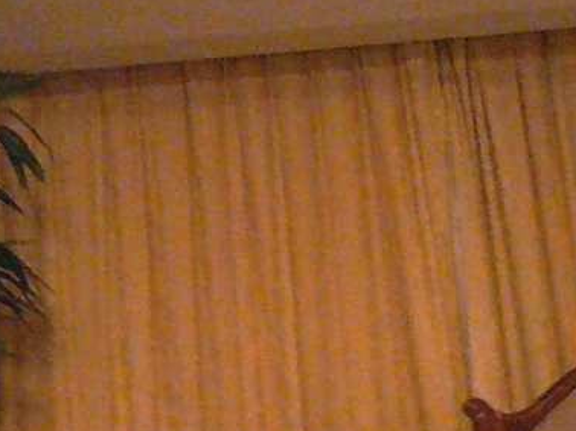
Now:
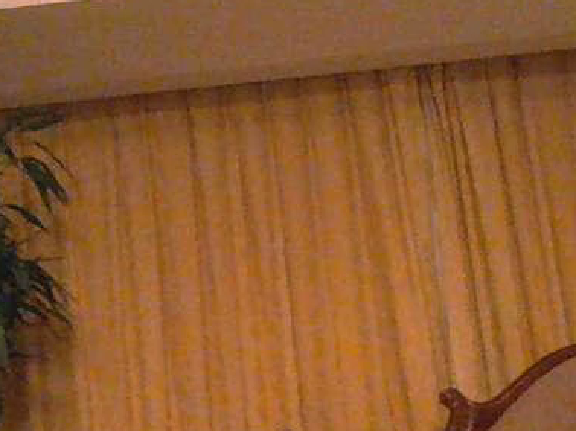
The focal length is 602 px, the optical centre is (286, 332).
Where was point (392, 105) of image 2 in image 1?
[409, 84]
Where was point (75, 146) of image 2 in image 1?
[56, 119]
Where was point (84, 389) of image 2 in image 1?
[63, 390]
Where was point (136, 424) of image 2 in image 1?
[120, 430]
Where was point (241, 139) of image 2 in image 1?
[242, 117]
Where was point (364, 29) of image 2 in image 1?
out of view
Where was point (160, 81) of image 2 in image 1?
[154, 50]
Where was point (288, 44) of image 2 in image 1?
[298, 9]
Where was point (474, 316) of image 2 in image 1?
[496, 317]
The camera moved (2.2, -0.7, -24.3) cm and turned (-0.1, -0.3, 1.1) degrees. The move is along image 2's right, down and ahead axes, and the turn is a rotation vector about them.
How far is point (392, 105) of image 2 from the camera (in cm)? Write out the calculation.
In image 1: (409, 84)
Lens distortion: small
Without the rotation = (409, 84) rotated by (0.1, 0.3, -1.1) degrees = (408, 80)
Shift in y = 80 - 105 = -25 px
Pixels from centre = 80 - 332 = -252 px
Depth = (focal length × move down - pixels from centre × move ahead) / shift = (602 × (-0.7) - (-252) × (-24.3)) / (-25) = (-421.4 - 6123.6) / (-25) = -6545 / (-25) = 261.8 cm
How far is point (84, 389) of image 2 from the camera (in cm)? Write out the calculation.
In image 1: (63, 390)
Lens distortion: small
Without the rotation = (63, 390) rotated by (0.1, 0.3, -1.1) degrees = (68, 393)
Shift in x = 68 - 84 = -16 px
Pixels from centre = 68 - 286 = -218 px
Depth = (focal length × move right - pixels from centre × move ahead) / shift = (602 × 2.2 - (-218) × (-24.3)) / (-16) = (1324.4 - 5297.4) / (-16) = -3973 / (-16) = 248.3 cm
